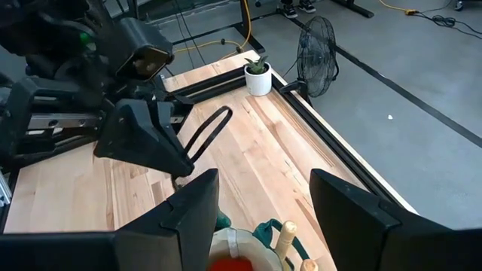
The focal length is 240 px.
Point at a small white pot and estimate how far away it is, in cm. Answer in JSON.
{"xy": [258, 81], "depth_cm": 68.9}
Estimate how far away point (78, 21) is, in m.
0.221
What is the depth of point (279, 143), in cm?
59.6
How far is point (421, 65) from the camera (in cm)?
206.9
